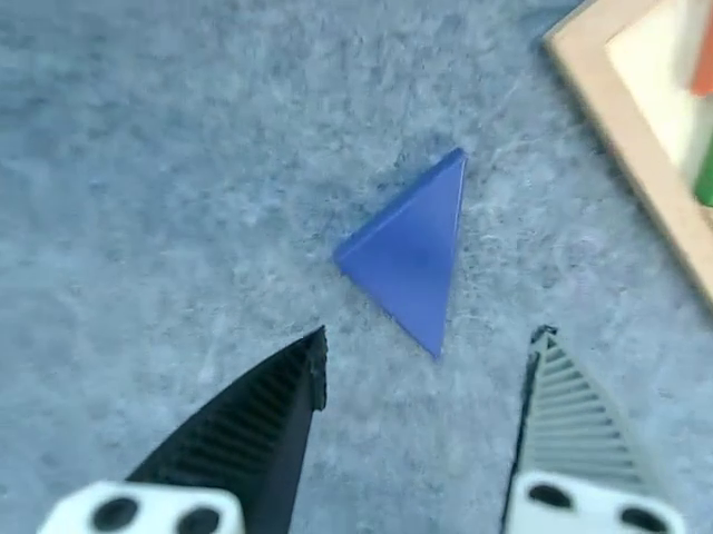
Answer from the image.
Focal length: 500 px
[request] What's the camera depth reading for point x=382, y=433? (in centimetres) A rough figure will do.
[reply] 18
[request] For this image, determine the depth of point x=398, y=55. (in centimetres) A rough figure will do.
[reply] 13
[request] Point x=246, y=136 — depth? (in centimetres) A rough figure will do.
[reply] 14
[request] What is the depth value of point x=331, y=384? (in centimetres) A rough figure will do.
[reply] 17
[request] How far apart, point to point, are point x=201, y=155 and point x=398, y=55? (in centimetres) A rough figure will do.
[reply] 6
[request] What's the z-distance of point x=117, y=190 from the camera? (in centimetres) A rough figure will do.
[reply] 14
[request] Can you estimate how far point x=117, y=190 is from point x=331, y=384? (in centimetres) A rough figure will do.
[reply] 9
